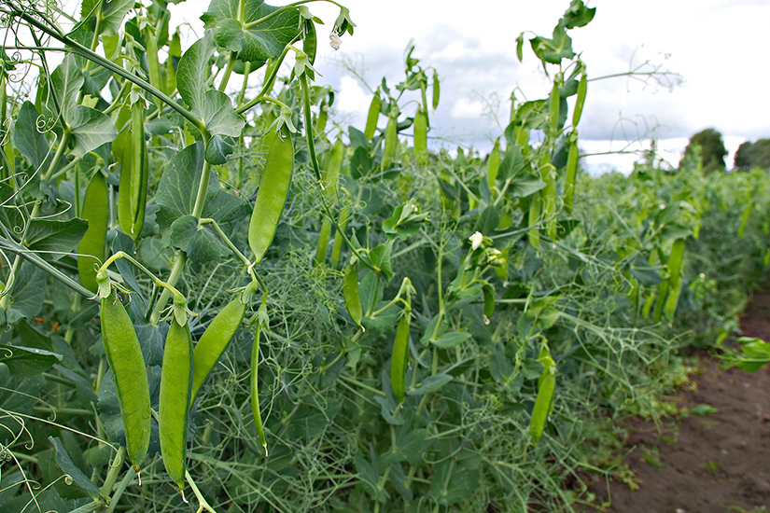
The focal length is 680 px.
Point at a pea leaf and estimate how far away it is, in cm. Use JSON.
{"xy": [203, 96], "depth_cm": 31.7}
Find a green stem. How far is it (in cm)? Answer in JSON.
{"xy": [106, 65], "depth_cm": 27.4}
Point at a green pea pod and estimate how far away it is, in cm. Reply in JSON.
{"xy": [128, 376], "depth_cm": 27.9}
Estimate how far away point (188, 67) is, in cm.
31.9
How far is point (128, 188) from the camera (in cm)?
36.0
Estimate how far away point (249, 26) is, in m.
0.327
